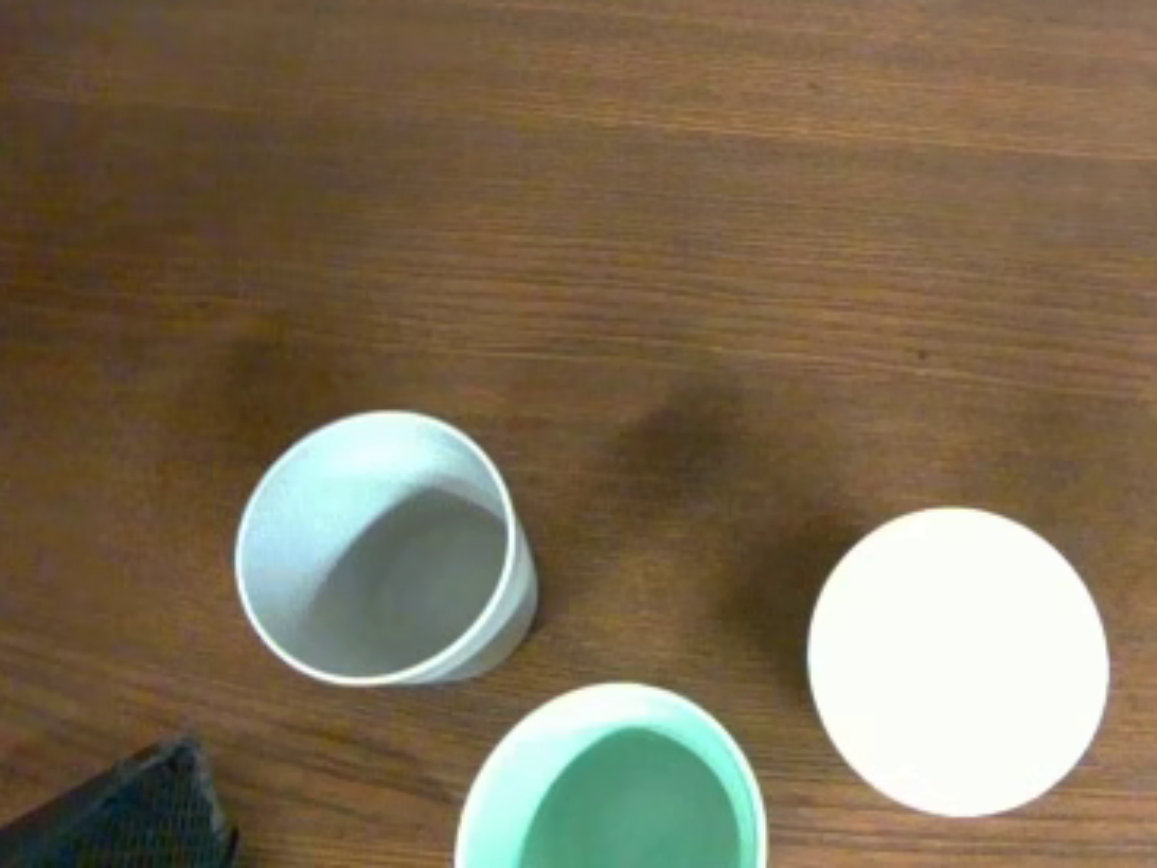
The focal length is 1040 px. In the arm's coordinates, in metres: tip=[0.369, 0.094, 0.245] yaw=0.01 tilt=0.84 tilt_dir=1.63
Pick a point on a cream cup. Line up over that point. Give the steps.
Cream cup: pixel (961, 659)
Spot straight below the gripper: (757, 820)
Error right in the image ≈ 0.052 m
Error up in the image ≈ 0.039 m
Image right, in the arm's axes = (cos(yaw), sin(yaw)) = (cos(0.01), sin(0.01)) = (1.000, 0.010)
Image up, in the arm's axes = (-sin(yaw), cos(yaw)) = (-0.010, 1.000)
Move = error right × image right + error up × image up = 0.052 × (1.000, 0.010) + 0.039 × (-0.010, 1.000) = (0.052, 0.040) m
Goal = tip + move = (0.369, 0.094) + (0.052, 0.040) = (0.421, 0.134) m
Distance to move = √(0.052² + 0.040²) = 0.066 m
Lined up before moving (within 0.02 m)? 0.066 ≥ 0.02, so no
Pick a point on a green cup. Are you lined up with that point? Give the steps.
Green cup: pixel (611, 837)
Spot straight below the gripper: (757, 820)
Error right in the image ≈ -0.049 m
Error up in the image ≈ -0.005 m
Image right, in the arm's axes = (cos(yaw), sin(yaw)) = (cos(0.01), sin(0.01)) = (1.000, 0.010)
Image up, in the arm's axes = (-sin(yaw), cos(yaw)) = (-0.010, 1.000)
Move = error right × image right + error up × image up = -0.049 × (1.000, 0.010) + (-0.005) × (-0.010, 1.000) = (-0.049, -0.005) m
Goal = tip + move = (0.369, 0.094) + (-0.049, -0.005) = (0.320, 0.089) m
Distance to move = √((-0.049)² + (-0.005)²) = 0.049 m
Lined up (within 0.02 m)? 0.049 ≥ 0.02, so no
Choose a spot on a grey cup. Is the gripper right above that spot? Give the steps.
Grey cup: pixel (379, 548)
Spot straight below the gripper: (757, 820)
Error right in the image ≈ -0.131 m
Error up in the image ≈ 0.087 m
Image right, in the arm's axes = (cos(yaw), sin(yaw)) = (cos(0.01), sin(0.01)) = (1.000, 0.010)
Image up, in the arm's axes = (-sin(yaw), cos(yaw)) = (-0.010, 1.000)
Move = error right × image right + error up × image up = -0.131 × (1.000, 0.010) + 0.087 × (-0.010, 1.000) = (-0.132, 0.086) m
Goal = tip + move = (0.369, 0.094) + (-0.132, 0.086) = (0.237, 0.180) m
Distance to move = √((-0.132)² + 0.086²) = 0.158 m
Lined up (within 0.02 m)? 0.158 ≥ 0.02, so no
